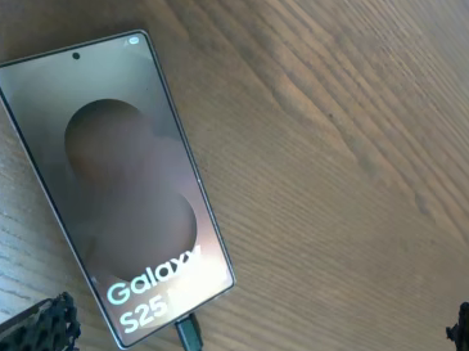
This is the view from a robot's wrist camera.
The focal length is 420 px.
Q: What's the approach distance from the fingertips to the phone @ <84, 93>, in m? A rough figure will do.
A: 0.14
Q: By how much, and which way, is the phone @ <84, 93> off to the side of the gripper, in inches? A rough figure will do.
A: left 4
